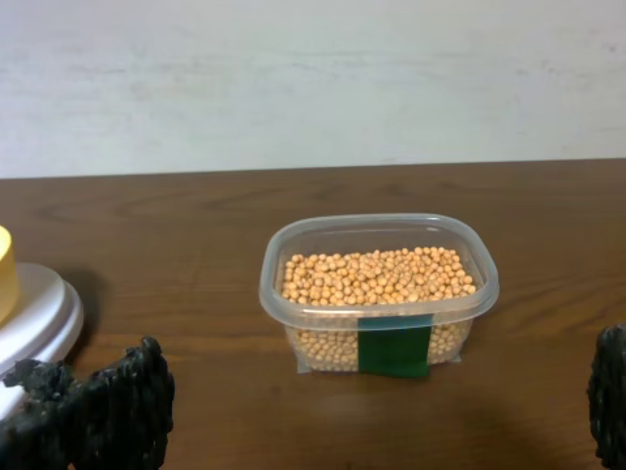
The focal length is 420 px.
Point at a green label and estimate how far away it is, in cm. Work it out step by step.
Location: (391, 347)
Edge pixels: (359, 345), (428, 345)
Span in pixels = 428 − 359 = 69 px
True span ≈ 4.6 cm
Depth = focal length × true span / span in pixels = 420 × 4.6 / 69 = 28.0 cm
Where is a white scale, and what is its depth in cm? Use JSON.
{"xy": [34, 334], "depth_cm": 28.3}
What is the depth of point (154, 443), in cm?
9.0
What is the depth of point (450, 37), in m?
0.54
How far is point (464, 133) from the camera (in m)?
0.61
